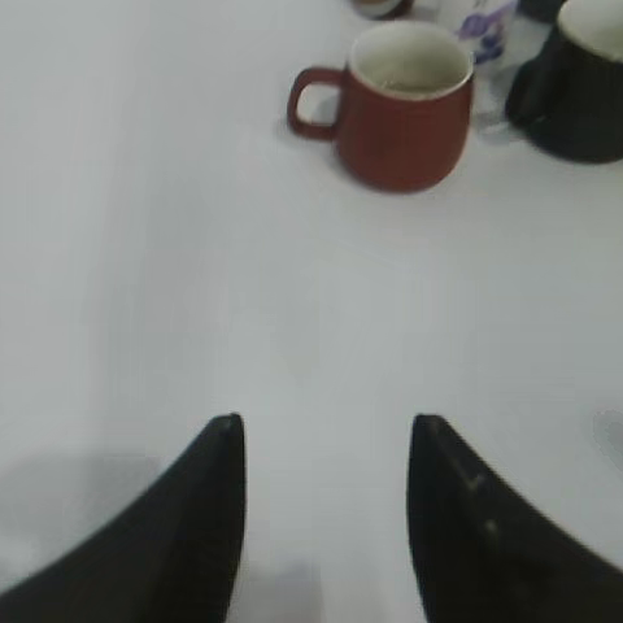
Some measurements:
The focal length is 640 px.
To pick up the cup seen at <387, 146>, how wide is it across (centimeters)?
9.4 cm
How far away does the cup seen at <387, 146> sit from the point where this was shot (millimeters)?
401 mm
